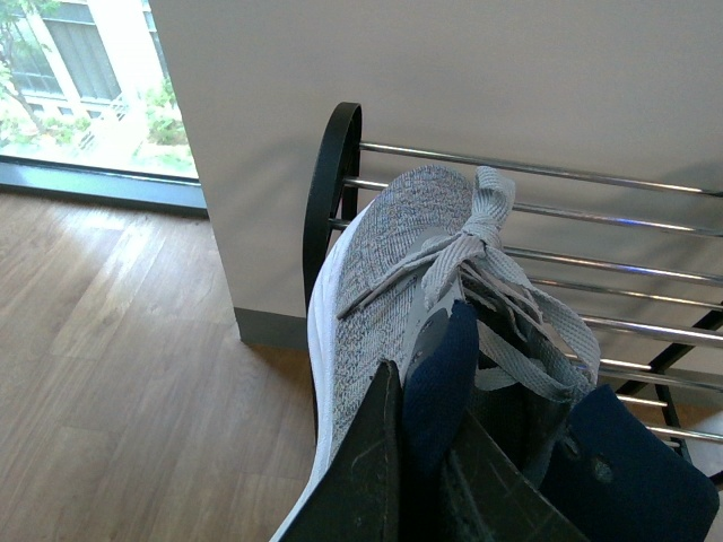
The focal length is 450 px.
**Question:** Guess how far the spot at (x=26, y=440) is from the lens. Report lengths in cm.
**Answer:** Roughly 70.5 centimeters from the viewpoint.

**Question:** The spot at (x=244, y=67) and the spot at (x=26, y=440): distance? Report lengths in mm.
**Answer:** Just about 681 millimeters.

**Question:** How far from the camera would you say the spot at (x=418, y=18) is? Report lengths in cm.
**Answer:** It's roughly 36.5 centimeters from the lens.

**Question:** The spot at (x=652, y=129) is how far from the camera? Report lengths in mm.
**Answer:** It's about 400 millimeters away.

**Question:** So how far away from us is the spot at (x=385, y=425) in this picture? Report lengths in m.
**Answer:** The spot at (x=385, y=425) sits about 0.073 meters away.

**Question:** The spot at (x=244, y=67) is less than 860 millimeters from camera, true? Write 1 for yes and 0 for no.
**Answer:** 1

